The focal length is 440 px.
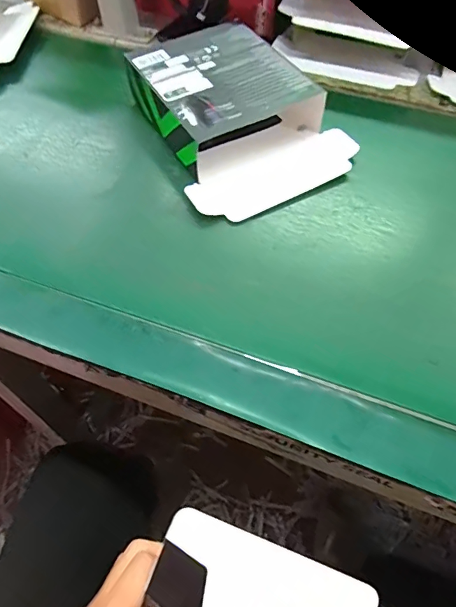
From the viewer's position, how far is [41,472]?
1.789 feet

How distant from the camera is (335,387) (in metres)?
0.357

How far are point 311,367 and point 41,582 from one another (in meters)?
0.408

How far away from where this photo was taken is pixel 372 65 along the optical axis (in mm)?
628

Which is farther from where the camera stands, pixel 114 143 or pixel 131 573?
pixel 114 143

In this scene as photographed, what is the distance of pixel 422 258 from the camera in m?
0.431

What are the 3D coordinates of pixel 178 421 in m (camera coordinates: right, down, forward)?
(-0.124, 0.294, 1.104)

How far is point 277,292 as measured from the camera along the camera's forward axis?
419 mm

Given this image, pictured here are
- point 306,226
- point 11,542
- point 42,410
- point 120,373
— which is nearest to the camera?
point 120,373

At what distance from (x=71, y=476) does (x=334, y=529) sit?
57.1 centimetres

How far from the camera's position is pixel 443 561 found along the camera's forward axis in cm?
92.1

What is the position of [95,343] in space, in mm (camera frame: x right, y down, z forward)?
(-113, 34, 379)

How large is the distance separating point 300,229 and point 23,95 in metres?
0.452

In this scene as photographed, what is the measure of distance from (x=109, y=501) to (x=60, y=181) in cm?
40.4

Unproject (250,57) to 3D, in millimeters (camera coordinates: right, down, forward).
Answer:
(26, -287, 517)

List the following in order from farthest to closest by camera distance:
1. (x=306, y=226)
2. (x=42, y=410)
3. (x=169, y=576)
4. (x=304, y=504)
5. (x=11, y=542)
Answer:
(x=42, y=410)
(x=304, y=504)
(x=11, y=542)
(x=306, y=226)
(x=169, y=576)

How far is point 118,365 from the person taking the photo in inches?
14.30

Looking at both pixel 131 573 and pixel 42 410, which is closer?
pixel 131 573

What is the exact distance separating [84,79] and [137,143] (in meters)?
0.210

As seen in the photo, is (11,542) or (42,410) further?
(42,410)

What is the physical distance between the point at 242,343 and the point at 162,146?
266 millimetres

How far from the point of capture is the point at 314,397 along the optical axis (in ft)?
1.123

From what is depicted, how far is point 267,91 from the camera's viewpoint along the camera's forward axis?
1.570 ft
